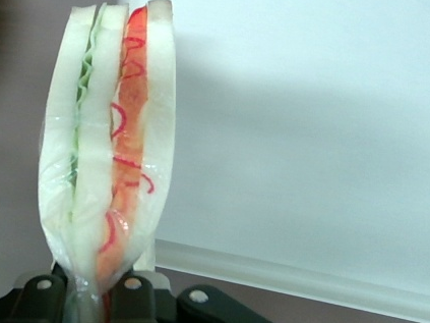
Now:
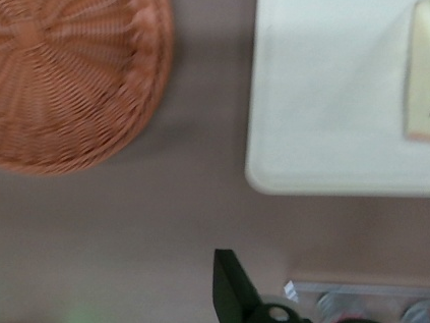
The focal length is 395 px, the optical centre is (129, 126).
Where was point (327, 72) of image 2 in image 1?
[213, 103]
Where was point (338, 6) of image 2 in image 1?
[237, 9]
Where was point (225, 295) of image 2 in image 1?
on the gripper
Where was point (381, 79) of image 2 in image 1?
[284, 128]
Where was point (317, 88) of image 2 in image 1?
[197, 122]
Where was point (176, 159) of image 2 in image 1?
[0, 183]
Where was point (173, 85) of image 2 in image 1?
[2, 76]
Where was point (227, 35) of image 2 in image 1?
hidden
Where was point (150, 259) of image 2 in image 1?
out of view
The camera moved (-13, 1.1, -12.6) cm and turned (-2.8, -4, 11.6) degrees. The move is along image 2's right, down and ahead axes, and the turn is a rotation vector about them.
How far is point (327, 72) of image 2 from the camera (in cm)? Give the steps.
Match in image 1: (213, 103)
Lens distortion: small
Corrected for the turn = (213, 103) rotated by (2.8, 4, -11.6) degrees = (234, 63)
Shift in x = 234 − 327 = -93 px
Pixels from centre = 234 − 129 = 105 px
Depth = (focal length × move right − pixels from centre × move ahead) / shift = (395 × (-13) − 105 × (-12.6)) / (-93) = (-5135 − (-1323)) / (-93) = -3812 / (-93) = 41.0 cm
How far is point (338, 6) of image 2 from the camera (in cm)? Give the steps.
Match in image 1: (237, 9)
Lens distortion: small
Corrected for the turn = (237, 9) rotated by (2.8, 4, -11.6) degrees = (240, -38)
Shift in x = 240 − 338 = -98 px
Pixels from centre = 240 − 129 = 111 px
Depth = (focal length × move right − pixels from centre × move ahead) / shift = (395 × (-13) − 111 × (-12.6)) / (-98) = (-5135 − (-1398.6)) / (-98) = -3736.4 / (-98) = 38.1 cm
